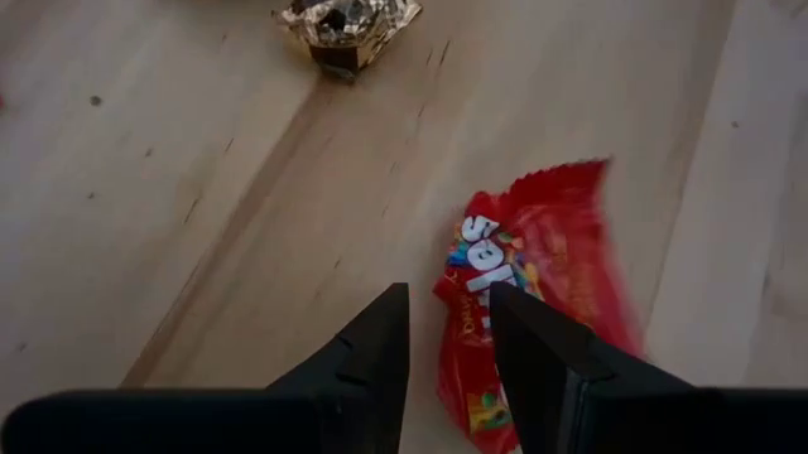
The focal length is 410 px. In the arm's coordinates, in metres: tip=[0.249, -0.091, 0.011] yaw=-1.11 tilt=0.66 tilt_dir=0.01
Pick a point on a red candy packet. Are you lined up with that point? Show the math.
Red candy packet: pixel (532, 241)
Where the gripper would land if lowered straight down: (444, 301)
Gap right in the picture ≈ 0.025 m
Gap up in the picture ≈ 0.018 m
Picture right, in the arm's axes = (cos(yaw), sin(yaw)) = (cos(-1.11), sin(-1.11)) = (0.445, -0.896)
Picture up, in the arm's axes = (-sin(yaw), cos(yaw)) = (0.896, 0.445)
Move = gap right × picture right + gap up × picture up = 0.025 × (0.445, -0.896) + 0.018 × (0.896, 0.445) = (0.027, -0.014) m
New position = tip + move = (0.249, -0.091) + (0.027, -0.014) = (0.276, -0.105) m
Length of the move = √(0.027² + (-0.014)²) = 0.030 m
Lined up (within 0.02 m)? 0.030 ≥ 0.02, so no
